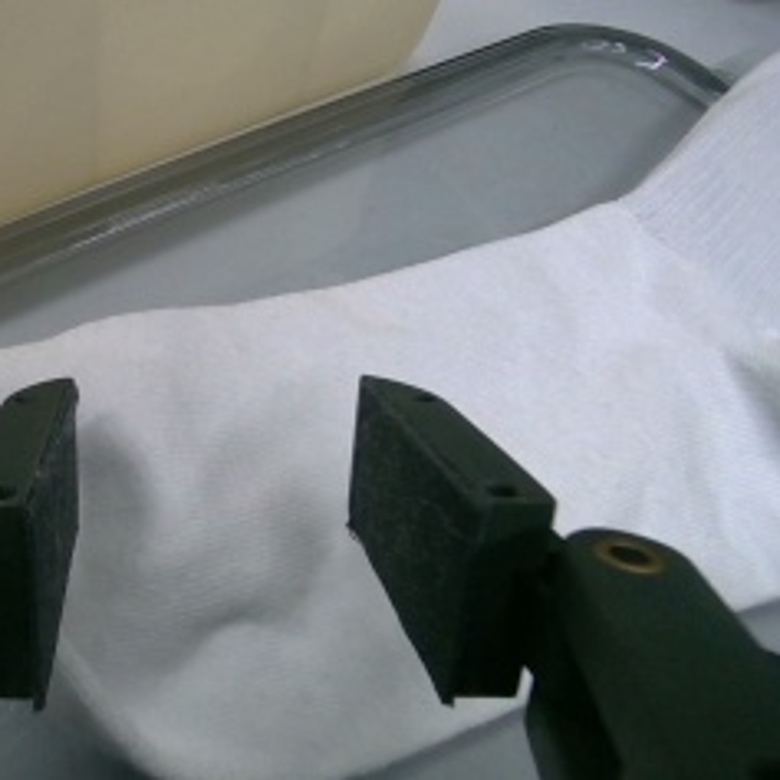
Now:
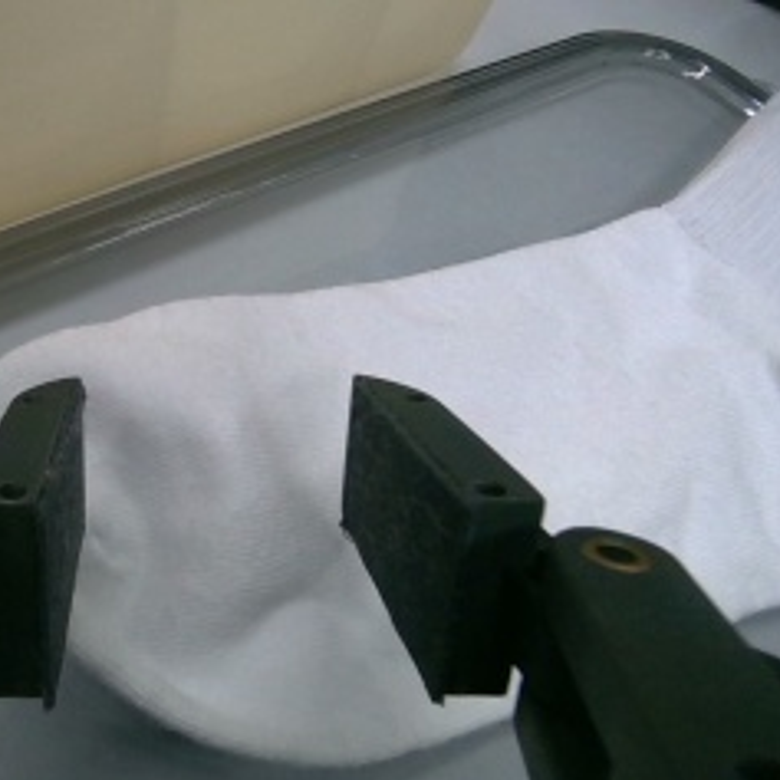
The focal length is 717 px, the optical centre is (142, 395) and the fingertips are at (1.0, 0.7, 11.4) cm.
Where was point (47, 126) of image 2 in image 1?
out of view
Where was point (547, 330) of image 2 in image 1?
[500, 332]
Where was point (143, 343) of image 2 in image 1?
[73, 362]
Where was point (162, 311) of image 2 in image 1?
[97, 327]
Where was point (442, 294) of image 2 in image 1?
[391, 298]
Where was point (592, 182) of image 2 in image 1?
[547, 178]
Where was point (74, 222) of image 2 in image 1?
[14, 238]
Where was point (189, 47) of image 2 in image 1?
[120, 57]
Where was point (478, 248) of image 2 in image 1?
[429, 250]
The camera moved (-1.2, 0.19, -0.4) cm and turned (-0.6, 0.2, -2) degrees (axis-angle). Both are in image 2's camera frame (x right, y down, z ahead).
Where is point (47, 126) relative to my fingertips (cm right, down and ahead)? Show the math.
Match in image 1: out of view, so can't triangulate
Depth by eye: about 13.7 cm
Right of the camera = (x - centre x) * depth / focal length = (47 - 142) * 13.7 / 717 = -1.8 cm
Down from the camera = (y - centre y) * depth / focal length = (126 - 395) * 13.7 / 717 = -5.1 cm
From the fingertips = (right, down, depth) - fingertips = (-1.8, -5.1, 13.7) - (1.0, 0.7, 11.4) = (-2.8, -5.8, 2.3) cm
Between the fingers? no
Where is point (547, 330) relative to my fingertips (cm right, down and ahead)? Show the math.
Match in image 1: (500, 332)
Lens distortion: small
Corrected for the turn = (500, 332) rotated by (0.6, -0.2, 2) degrees = (499, 337)
Parallax in x = 499 - 547 = -48 px
Pixels from centre = 499 - 142 = 357 px
Depth = (focal length * move right - pixels from centre * move ahead) / parallax = (717 * (-1.2) - 357 * (-0.4)) / (-48) = (-860.4 - (-142.8)) / (-48) = -717.6 / (-48) = 15.0 cm
Right of the camera = (x - centre x) * depth / focal length = (547 - 142) * 15.0 / 717 = 8.5 cm
Down from the camera = (y - centre y) * depth / focal length = (330 - 395) * 15.0 / 717 = -1.4 cm
From the fingertips = (right, down, depth) - fingertips = (8.5, -1.4, 15.0) - (1.0, 0.7, 11.4) = (7.5, -2.1, 3.6) cm
Between the fingers? no
